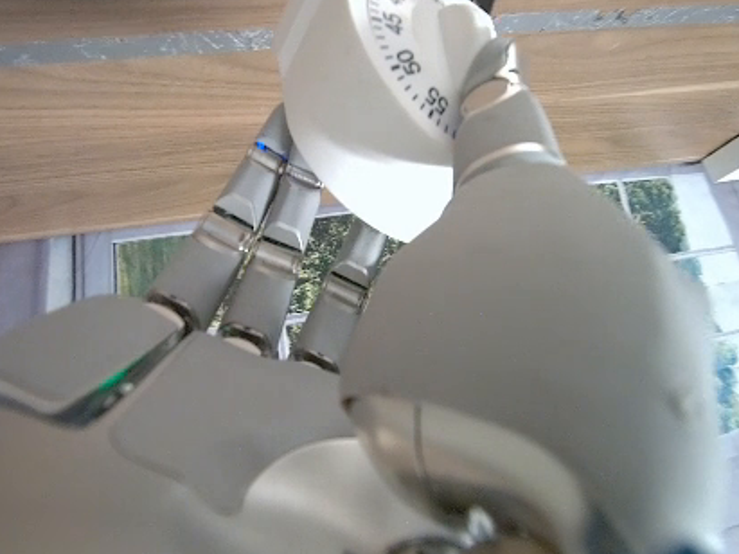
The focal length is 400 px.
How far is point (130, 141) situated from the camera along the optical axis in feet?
1.242

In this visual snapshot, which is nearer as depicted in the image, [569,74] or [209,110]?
[209,110]

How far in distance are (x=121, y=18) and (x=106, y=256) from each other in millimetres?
305

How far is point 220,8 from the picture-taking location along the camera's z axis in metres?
0.288

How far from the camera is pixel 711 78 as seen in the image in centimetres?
53.5

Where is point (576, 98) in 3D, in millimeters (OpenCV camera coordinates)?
(243, -197, 498)

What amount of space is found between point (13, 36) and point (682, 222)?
911mm

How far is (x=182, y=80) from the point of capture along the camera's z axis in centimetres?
33.4

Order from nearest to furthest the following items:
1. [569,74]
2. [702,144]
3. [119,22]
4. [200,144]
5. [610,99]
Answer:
[119,22] → [200,144] → [569,74] → [610,99] → [702,144]

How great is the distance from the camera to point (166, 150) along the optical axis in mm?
402

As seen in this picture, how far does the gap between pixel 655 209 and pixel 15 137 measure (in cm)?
88.9

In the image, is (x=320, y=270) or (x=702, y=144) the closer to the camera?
(x=320, y=270)

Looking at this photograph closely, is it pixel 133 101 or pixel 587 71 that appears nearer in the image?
pixel 133 101

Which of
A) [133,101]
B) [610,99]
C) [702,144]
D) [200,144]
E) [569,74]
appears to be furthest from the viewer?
[702,144]

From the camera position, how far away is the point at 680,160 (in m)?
0.734

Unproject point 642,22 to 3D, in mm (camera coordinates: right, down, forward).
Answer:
(266, -231, 416)

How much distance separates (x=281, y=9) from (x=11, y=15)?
0.607 feet

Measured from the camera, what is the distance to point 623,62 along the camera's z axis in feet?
1.518

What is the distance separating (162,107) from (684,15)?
0.512 meters

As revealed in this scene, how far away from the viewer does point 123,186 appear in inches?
17.02

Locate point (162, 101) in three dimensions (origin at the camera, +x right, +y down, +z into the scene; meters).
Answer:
(-0.188, -0.147, 0.347)

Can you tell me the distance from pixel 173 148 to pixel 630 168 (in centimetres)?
71.0

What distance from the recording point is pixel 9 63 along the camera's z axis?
0.281 m
